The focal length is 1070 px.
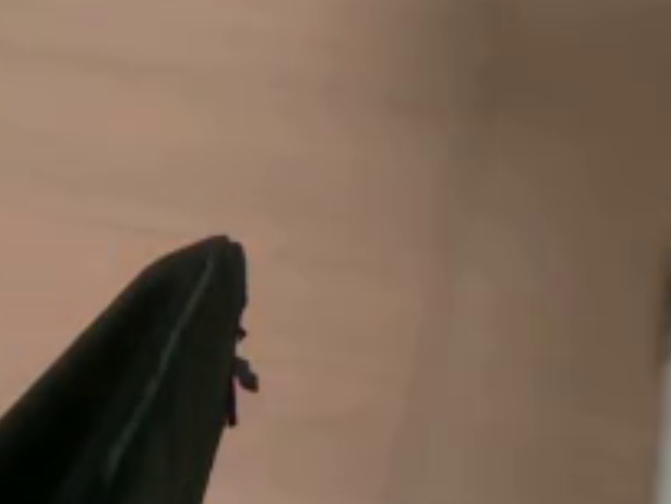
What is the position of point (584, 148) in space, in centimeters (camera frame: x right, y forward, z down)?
(7.0, 29.5, -2.9)

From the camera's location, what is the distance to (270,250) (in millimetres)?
308

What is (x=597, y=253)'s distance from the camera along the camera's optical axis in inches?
11.26

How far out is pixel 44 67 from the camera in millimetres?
341

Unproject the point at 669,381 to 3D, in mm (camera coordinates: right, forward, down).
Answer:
(87, 268, 33)

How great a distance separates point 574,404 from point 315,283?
7.9cm

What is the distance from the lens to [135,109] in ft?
1.084

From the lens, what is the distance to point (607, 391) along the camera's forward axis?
0.275 metres

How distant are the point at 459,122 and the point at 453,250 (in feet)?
0.124

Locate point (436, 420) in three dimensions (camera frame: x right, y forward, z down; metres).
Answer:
(0.027, 0.283, 0.044)

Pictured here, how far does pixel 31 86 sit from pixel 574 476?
19.4 centimetres

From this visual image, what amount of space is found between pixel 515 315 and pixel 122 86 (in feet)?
0.440

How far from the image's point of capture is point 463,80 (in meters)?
0.310

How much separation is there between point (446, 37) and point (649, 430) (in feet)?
0.420

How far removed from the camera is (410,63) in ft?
1.034

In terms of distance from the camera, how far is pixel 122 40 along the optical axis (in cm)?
33.8

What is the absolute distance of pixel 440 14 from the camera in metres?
0.318

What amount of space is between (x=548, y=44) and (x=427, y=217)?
2.45 inches
